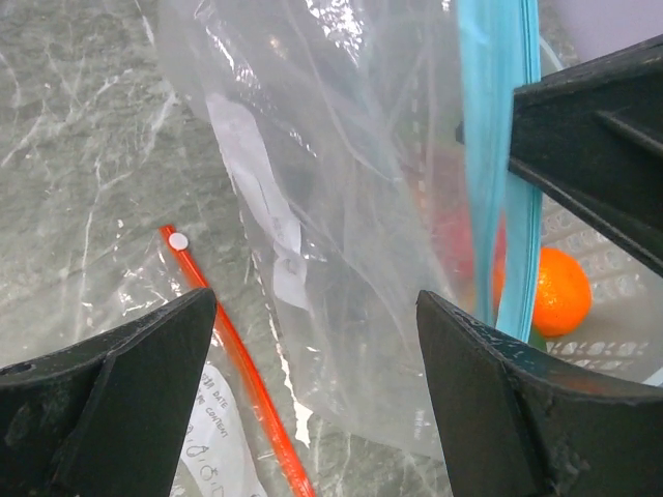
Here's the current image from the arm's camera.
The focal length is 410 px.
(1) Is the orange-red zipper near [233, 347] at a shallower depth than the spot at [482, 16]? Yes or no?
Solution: No.
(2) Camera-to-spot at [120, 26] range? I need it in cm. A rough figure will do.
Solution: About 39 cm.
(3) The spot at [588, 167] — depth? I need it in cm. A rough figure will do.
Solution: About 11 cm.
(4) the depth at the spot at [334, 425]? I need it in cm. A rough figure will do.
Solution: About 35 cm.
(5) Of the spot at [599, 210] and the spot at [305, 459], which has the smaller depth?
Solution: The spot at [599, 210].
